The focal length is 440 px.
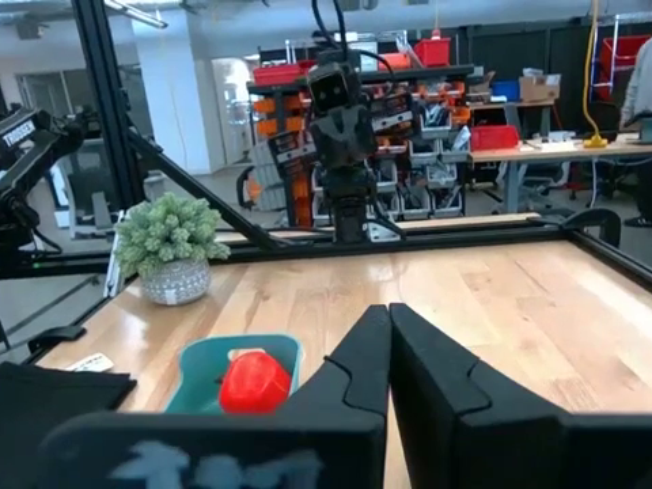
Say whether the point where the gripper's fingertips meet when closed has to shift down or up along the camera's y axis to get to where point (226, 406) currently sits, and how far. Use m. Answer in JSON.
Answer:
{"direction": "down", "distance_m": 0.106}

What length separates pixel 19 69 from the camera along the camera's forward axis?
4719mm

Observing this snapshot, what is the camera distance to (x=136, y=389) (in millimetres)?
426

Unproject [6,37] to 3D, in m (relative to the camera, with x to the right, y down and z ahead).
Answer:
(-3.335, -2.162, 4.666)

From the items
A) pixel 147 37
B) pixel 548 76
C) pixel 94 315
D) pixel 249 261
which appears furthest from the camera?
pixel 147 37

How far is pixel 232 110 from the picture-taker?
199.05 inches

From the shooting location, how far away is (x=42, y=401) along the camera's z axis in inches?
15.44

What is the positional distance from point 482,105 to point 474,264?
2.681m

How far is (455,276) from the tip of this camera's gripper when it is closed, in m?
0.533

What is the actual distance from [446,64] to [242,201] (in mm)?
2041

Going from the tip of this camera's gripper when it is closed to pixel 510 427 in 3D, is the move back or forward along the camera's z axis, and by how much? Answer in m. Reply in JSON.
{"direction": "back", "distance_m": 0.066}

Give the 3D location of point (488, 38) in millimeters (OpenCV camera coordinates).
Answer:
(1504, -1907, 3991)

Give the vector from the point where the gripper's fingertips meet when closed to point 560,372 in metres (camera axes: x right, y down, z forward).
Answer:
(0.197, 0.097, 0.277)

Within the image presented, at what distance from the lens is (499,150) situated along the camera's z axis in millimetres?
2291

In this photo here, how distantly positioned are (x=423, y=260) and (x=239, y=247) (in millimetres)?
313

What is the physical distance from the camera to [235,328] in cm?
52.8

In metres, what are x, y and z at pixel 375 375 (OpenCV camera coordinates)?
(0.008, 0.020, 0.067)

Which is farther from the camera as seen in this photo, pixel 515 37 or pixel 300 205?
pixel 515 37

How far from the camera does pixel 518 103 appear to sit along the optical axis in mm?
3359

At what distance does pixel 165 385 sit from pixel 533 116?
3927mm

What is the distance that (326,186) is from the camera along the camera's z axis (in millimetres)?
710

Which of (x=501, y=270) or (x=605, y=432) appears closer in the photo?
(x=605, y=432)

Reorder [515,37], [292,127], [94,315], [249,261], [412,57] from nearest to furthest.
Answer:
[94,315]
[249,261]
[412,57]
[292,127]
[515,37]

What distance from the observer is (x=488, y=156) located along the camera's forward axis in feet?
7.093

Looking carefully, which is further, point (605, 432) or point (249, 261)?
point (249, 261)

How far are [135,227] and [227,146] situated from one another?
479.8 cm

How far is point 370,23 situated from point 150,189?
417.6 centimetres
